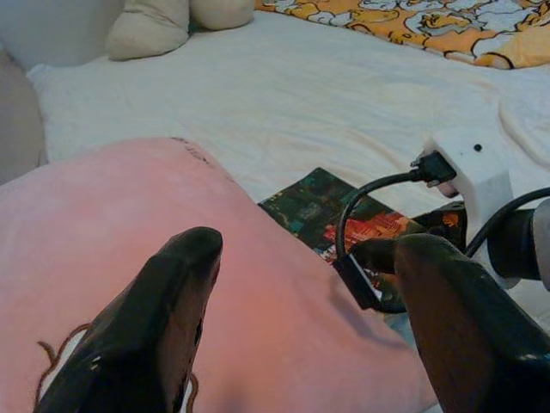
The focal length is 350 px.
Prompt: How far away does the spot at pixel x=88, y=236 sit from the point where this was shot?
A: 2.1 in
B: 1.0 in
C: 4.4 in
D: 9.2 in
Response: D

Prompt: which of the orange patterned blanket at x=412, y=26 and the pillow at x=113, y=224 does the camera see from farther away
A: the pillow
B: the orange patterned blanket
Response: B

Prompt: Please compare the spot at pixel x=216, y=255 and the spot at pixel x=350, y=366 and say which is nearer to the camera.
A: the spot at pixel x=216, y=255
B: the spot at pixel x=350, y=366
Response: A

Prompt: Need the farther of the spot at pixel x=223, y=107 and the spot at pixel x=39, y=317 from the camera.
A: the spot at pixel x=39, y=317
B: the spot at pixel x=223, y=107
Response: B

Prompt: How far into the scene is the spot at pixel x=182, y=378, counting from the camera?
A: 3.0 in
B: 4.7 in
Response: A

Prompt: Camera-to-spot at pixel x=44, y=144 range?
A: 12.3 in
B: 8.3 in
C: 18.3 in
D: 27.0 in
Response: D

Prompt: how far is the spot at pixel x=44, y=144 from the pillow at x=113, y=224 in real life
A: 51.9 in
B: 15.1 in
C: 34.4 in
D: 22.8 in
Response: D

